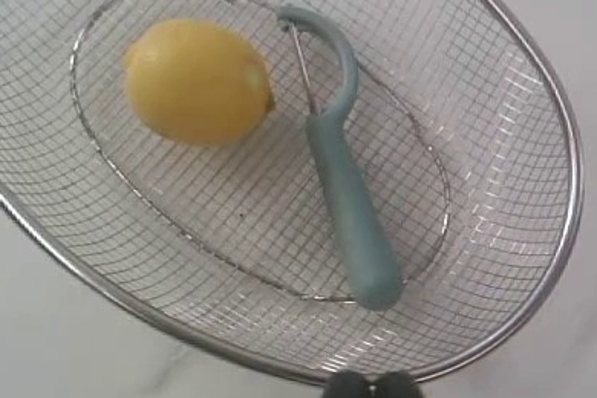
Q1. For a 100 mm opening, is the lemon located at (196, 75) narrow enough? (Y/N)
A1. Y.

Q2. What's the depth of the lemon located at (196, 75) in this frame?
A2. Estimated at 32.1 cm.

